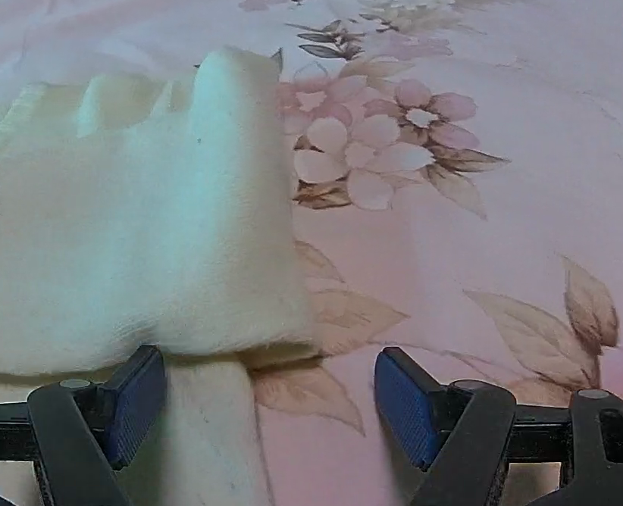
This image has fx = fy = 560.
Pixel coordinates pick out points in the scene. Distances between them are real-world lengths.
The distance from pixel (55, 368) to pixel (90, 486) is 8.9 cm.
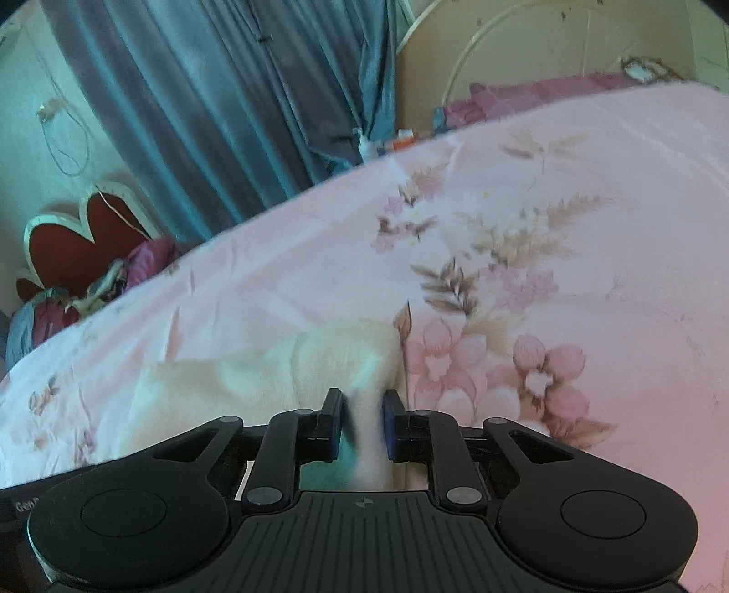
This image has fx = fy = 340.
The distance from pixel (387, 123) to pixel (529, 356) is 127.5 cm.
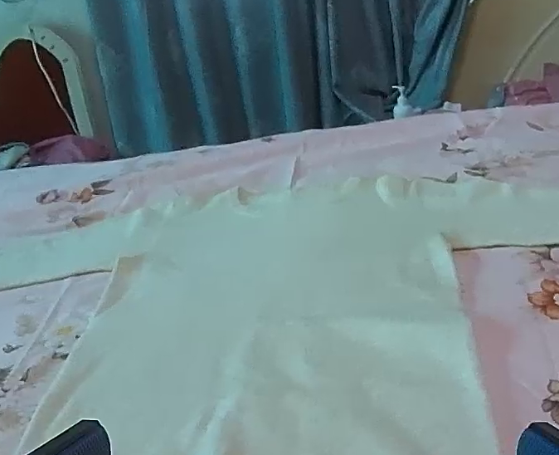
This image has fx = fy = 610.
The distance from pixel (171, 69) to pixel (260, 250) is 144.7 cm.
